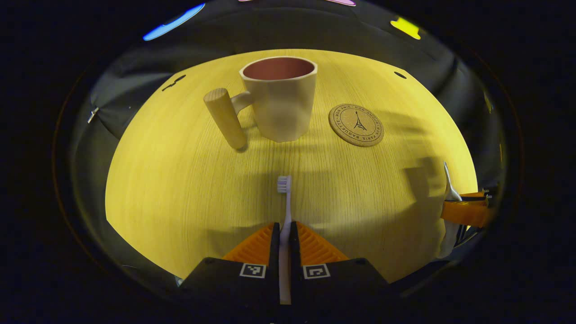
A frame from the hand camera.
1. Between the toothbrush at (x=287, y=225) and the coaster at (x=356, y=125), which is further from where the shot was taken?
The coaster.
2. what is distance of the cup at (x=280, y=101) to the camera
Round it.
12 centimeters.
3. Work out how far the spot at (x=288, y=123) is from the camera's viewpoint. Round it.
15 centimeters.
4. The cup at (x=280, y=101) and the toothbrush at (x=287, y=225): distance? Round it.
14 centimeters.
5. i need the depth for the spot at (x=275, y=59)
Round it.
12 centimeters.
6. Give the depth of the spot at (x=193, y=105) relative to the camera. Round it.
23 centimeters.
